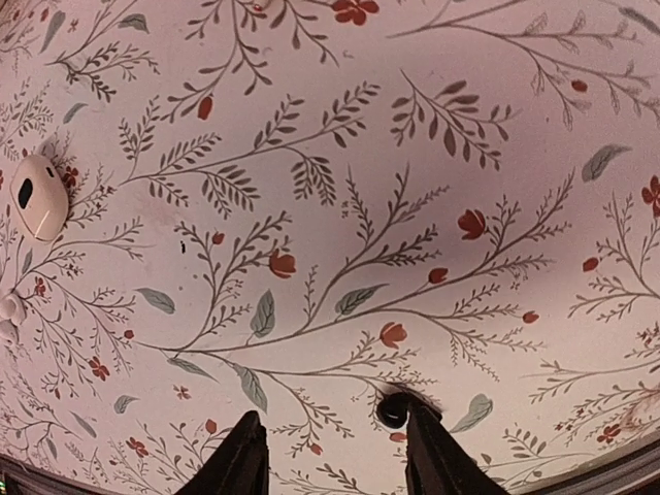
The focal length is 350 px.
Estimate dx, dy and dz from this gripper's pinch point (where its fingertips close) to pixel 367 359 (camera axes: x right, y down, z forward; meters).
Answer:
(0.015, -0.002, 0.057)

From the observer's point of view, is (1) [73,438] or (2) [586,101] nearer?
(2) [586,101]

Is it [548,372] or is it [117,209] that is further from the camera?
[117,209]

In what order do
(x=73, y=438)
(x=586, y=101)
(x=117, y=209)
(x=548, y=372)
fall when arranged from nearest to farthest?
(x=586, y=101) < (x=548, y=372) < (x=117, y=209) < (x=73, y=438)

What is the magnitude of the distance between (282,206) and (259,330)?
2.28 inches

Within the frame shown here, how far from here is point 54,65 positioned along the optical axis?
0.160 metres

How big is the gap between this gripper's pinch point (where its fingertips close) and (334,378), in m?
0.062

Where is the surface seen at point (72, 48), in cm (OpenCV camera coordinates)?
(-16.2, -12.3, 15.5)

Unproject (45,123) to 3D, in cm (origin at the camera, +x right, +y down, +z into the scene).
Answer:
(-18.5, -7.9, 16.6)

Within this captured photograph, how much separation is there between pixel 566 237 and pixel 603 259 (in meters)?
0.023

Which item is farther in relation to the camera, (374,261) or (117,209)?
(117,209)

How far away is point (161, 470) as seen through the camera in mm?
192

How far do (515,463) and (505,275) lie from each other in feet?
0.352

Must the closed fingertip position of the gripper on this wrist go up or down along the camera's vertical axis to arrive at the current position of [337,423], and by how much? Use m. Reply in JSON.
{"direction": "down", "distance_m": 0.035}

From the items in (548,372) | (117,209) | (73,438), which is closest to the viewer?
(548,372)

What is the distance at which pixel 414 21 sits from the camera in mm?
124

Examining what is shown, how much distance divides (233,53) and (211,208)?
0.072m

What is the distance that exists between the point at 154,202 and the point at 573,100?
0.651ft

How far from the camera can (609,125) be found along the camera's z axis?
0.114m

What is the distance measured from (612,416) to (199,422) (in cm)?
23.1

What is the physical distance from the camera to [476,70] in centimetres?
12.3

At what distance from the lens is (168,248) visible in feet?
0.524

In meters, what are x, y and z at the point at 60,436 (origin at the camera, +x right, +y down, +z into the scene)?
(-0.242, 0.171, 0.216)

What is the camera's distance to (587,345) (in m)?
0.130

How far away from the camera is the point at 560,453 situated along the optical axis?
140 mm

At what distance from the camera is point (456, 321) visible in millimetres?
140

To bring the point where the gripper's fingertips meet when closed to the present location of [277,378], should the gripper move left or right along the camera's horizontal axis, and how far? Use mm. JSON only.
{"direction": "left", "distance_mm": 27}
